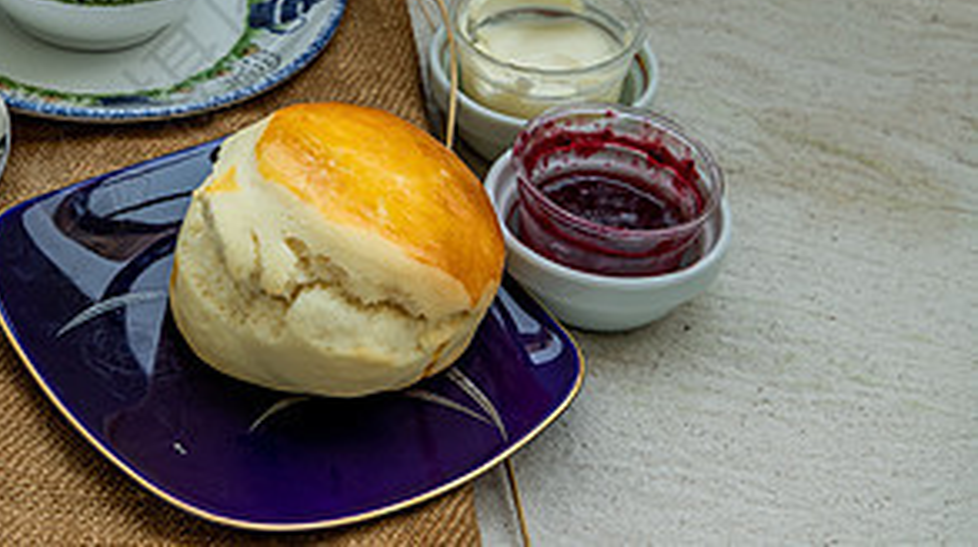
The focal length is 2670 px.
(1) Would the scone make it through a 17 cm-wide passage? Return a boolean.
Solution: true
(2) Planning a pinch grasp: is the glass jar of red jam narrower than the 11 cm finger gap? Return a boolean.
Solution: true
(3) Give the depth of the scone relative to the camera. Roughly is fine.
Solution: From the lens, the scone is about 59 cm away.
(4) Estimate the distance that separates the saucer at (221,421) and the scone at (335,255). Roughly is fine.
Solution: The saucer at (221,421) and the scone at (335,255) sit about 5 cm from each other.
